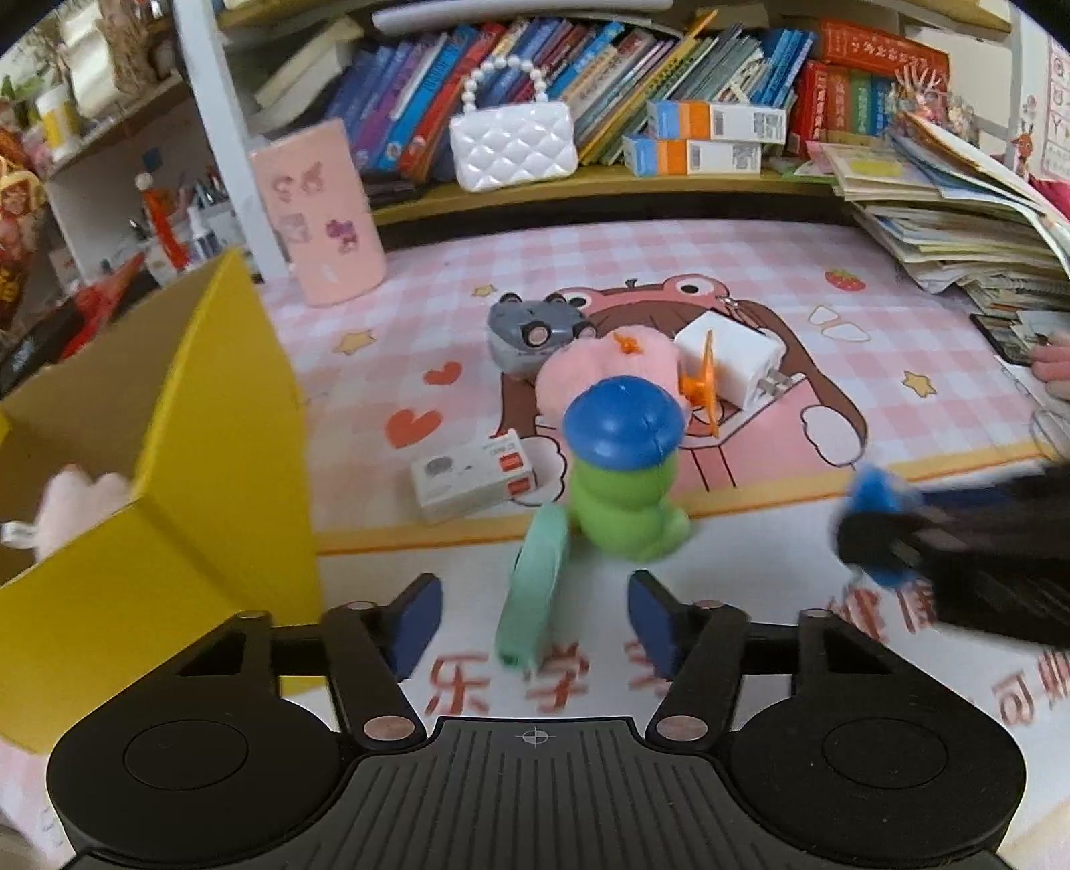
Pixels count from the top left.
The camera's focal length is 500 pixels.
Side to side, the width of the blue cap at pixel (626, 424) is about 4.0 cm.
The blue cap at pixel (626, 424) has a depth from the camera of 15.8 cm.
Ranking the yellow cardboard box at pixel (184, 400) and the grey toy at pixel (525, 333) by depth, the farther comes out as the grey toy.
